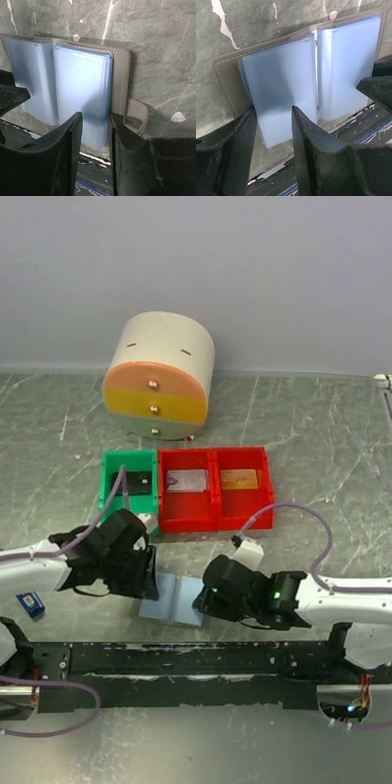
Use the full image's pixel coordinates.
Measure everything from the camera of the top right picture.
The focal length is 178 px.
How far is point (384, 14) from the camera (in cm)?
16.8
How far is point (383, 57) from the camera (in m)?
0.191
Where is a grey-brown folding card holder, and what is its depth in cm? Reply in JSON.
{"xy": [227, 74], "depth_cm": 13.0}
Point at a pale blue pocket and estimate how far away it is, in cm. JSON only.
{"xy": [281, 87], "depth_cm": 14.1}
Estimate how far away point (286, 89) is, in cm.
14.3
